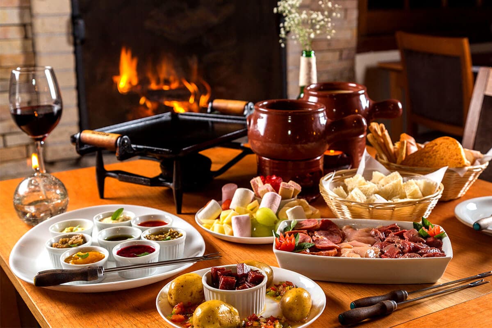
Looking at the wine glass seen at (35, 103) and the white rectangular dish seen at (365, 264), the camera sits closer to the white rectangular dish.
The white serving platter seen at (39, 258) sits 5 ft from the camera.
From where the picture was taken, the fondue fork seen at (100, 271) is about 4 ft away.
